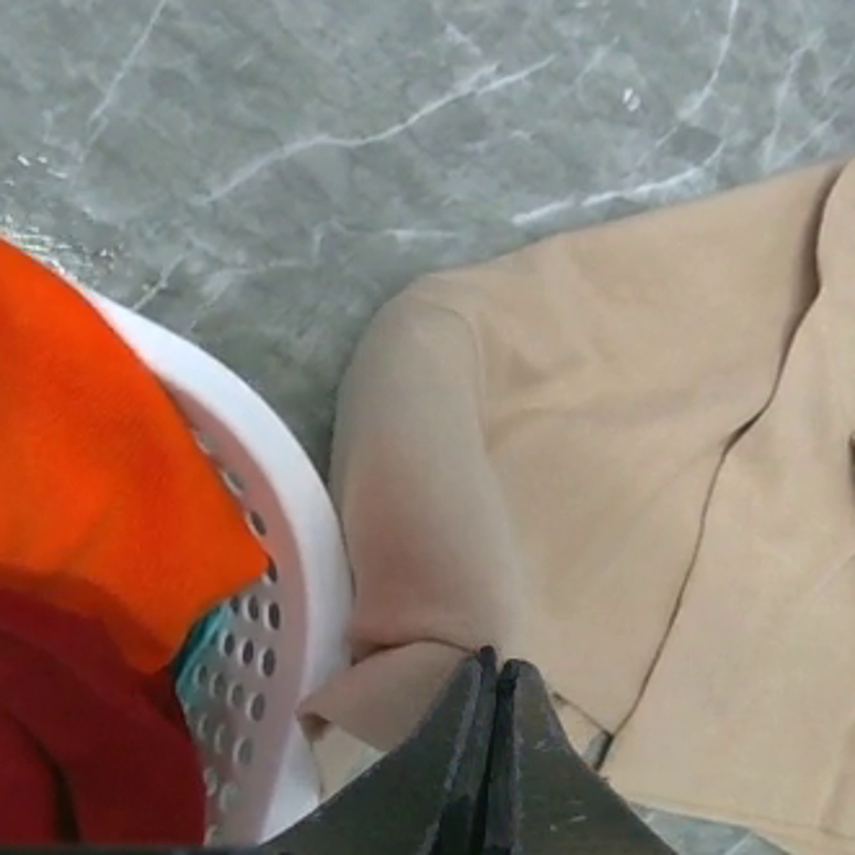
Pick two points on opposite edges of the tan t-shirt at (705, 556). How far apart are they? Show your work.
Actual size ≈ 24.5 cm
Opposite edges: (705, 200), (705, 817)
Size in pixels = 817 − 200 = 617 px
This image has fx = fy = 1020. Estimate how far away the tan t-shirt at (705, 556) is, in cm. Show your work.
Depth = focal length × actual size / size in pixels = 1020 × 24.5 / 617 = 40.5 cm
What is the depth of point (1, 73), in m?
0.26
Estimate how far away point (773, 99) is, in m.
0.39
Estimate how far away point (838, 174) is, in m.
0.41
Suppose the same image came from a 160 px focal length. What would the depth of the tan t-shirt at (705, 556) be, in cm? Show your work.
Depth = focal length × actual size / size in pixels = 160 × 24.5 / 617 = 6.4 cm
